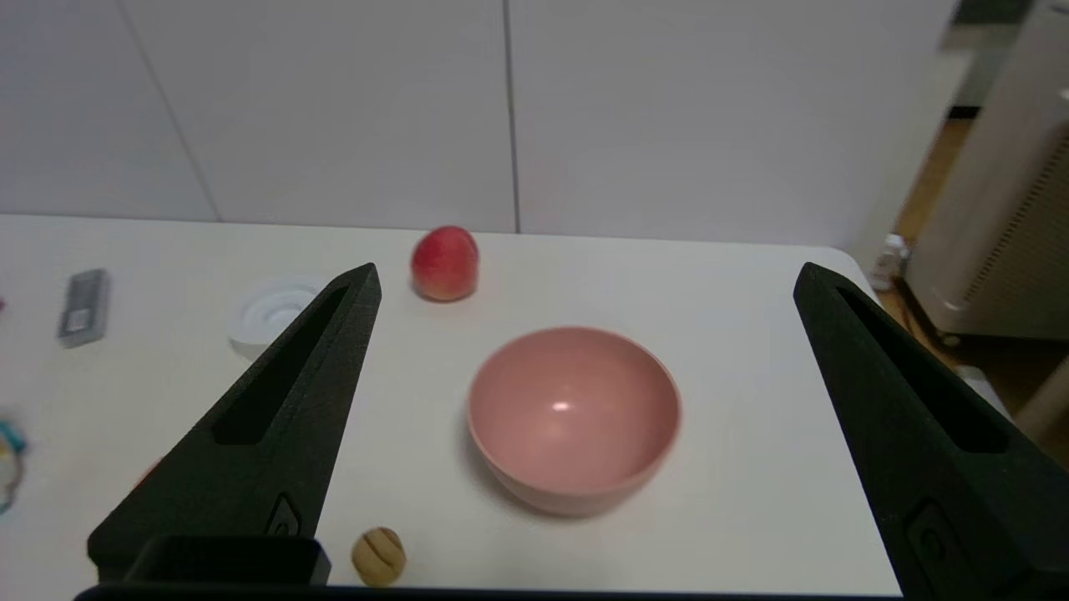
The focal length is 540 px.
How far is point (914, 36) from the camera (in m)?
0.496
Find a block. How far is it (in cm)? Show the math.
Position in the image: (378, 556)
Opposite edges: (356, 569), (402, 546)
Apparent size = sqrt((402 - 356)^2 + (569 - 546)^2) = 51 px
Real size: about 3.1 cm
Distance = focal length * real size / apparent size = 540 * 3.1 / 51 = 32.8 cm
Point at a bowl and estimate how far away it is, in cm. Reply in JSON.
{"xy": [575, 416], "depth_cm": 44.1}
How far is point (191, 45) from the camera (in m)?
0.576
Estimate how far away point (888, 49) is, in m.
0.506
